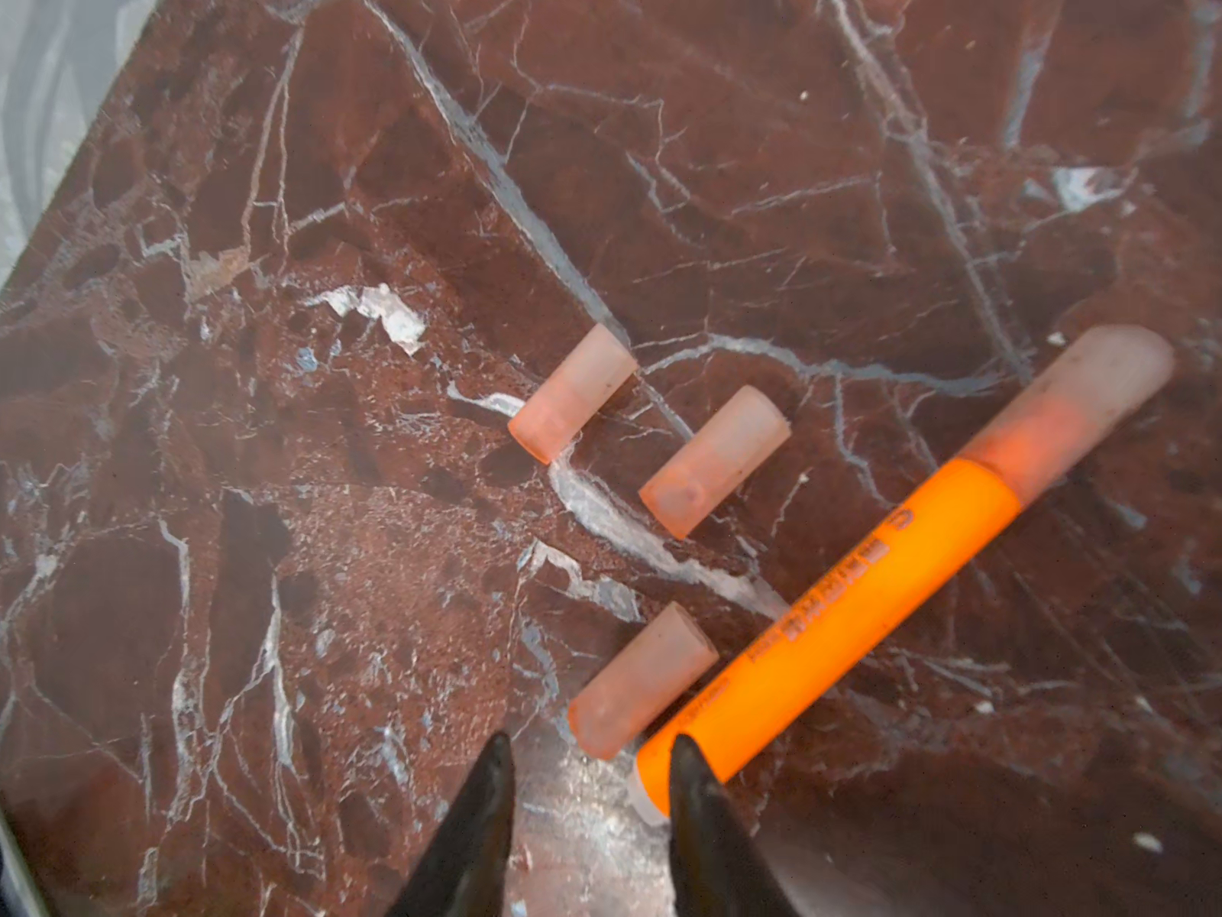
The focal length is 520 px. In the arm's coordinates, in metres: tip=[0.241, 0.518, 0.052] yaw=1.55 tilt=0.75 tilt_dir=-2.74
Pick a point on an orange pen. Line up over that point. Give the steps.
Orange pen: at (1114, 367)
Where the gripper would land: (618, 719)
Offset right in the picture ≈ 0.102 m
Offset up in the picture ≈ 0.068 m
Picture right, in the arm's axes = (cos(yaw), sin(yaw)) = (cos(1.55), sin(1.55)) = (0.021, 1.000)
Picture up, in the arm's axes = (-sin(yaw), cos(yaw)) = (-1.000, 0.021)
Move = offset right × picture right + offset up × picture up = 0.102 × (0.021, 1.000) + 0.068 × (-1.000, 0.021) = (-0.066, 0.103) m
New position = tip + move = (0.241, 0.518) + (-0.066, 0.103) = (0.175, 0.621) m
Length of the move = √((-0.066)² + 0.103²) = 0.122 m
Lined up before the move (within 0.02 m)? 0.122 ≥ 0.02, so no
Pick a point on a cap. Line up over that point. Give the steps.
Cap: at (748, 428)
Where the gripper would land: (618, 719)
Offset right in the picture ≈ 0.033 m
Offset up in the picture ≈ 0.062 m
Picture right, in the arm's axes = (cos(yaw), sin(yaw)) = (cos(1.55), sin(1.55)) = (0.021, 1.000)
Picture up, in the arm's axes = (-sin(yaw), cos(yaw)) = (-1.000, 0.021)
Move = offset right × picture right + offset up × picture up = 0.033 × (0.021, 1.000) + 0.062 × (-1.000, 0.021) = (-0.061, 0.034) m
New position = tip + move = (0.241, 0.518) + (-0.061, 0.034) = (0.180, 0.552) m
Length of the move = √((-0.061)² + 0.034²) = 0.070 m
Lined up before the move (within 0.02 m)? 0.070 ≥ 0.02, so no
